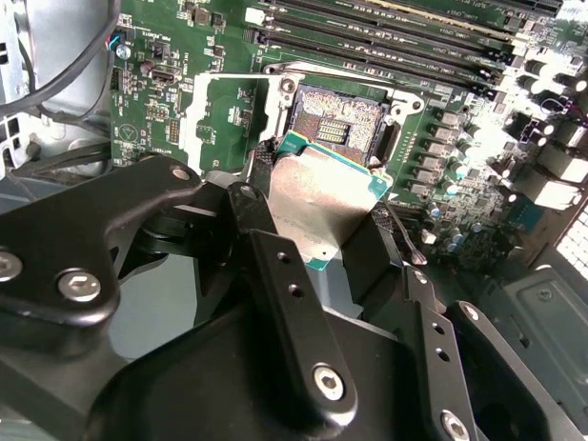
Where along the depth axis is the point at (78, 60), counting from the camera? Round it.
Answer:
about 7 in
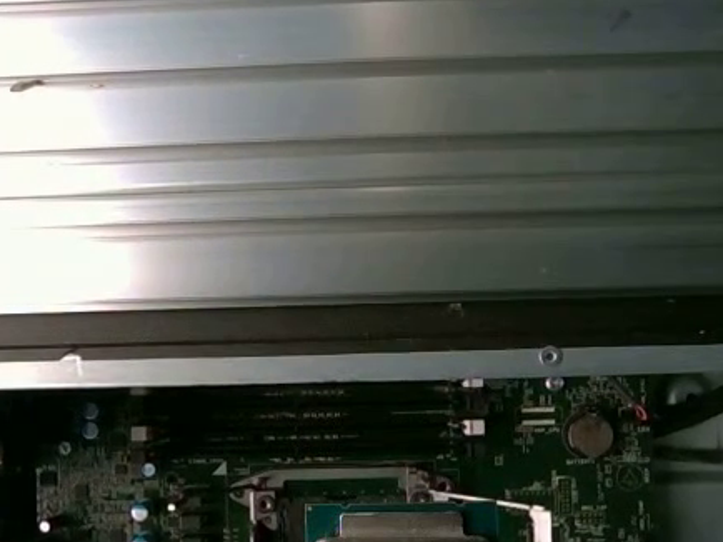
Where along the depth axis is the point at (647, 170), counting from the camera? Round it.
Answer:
about 13 in
